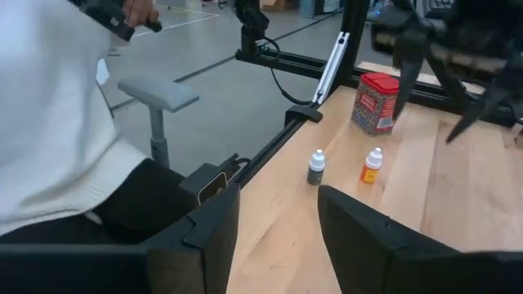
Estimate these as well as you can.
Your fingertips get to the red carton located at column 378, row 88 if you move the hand 16.3 cm right, 0.3 cm up and 29.6 cm forward.
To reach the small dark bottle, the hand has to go right.
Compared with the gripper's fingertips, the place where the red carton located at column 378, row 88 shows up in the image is higher.
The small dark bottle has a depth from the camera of 31.7 cm.
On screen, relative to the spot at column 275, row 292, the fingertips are higher.
